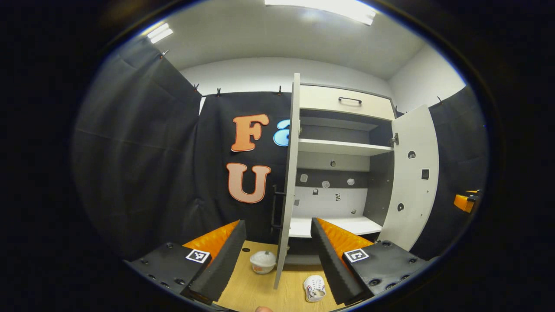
Query: Please estimate how far the spot at pixel (165, 176) lies from the shoe cabinet at (342, 147). [inches] Just the number.
Result: 39.0
Query: How far does the camera sit from the shoe cabinet at (342, 147), in inches? Just the number.
Result: 22.8
Query: Order the spot at pixel (329, 186) and the white lidded bowl at (262, 261) by distance to the camera: which is closest?
Result: white lidded bowl at (262, 261)
Query: Estimate the real-world distance between the spot at pixel (164, 169) and the white lidded bowl at (262, 261). [inches] Just the number.
Result: 30.5
Query: How far back from the lens is the spot at pixel (186, 89), in inches? Just the number.
Result: 30.7
Query: How far is the spot at pixel (169, 114) from where the picture was taken, in inches? Just the number.
Result: 26.0
Query: Depth to the spot at pixel (326, 145), please. [inches] Just the number.
Result: 23.0
Query: Please tell me the depth of the spot at pixel (165, 176) as seen from the camera. [inches] Just the number.
Result: 25.0
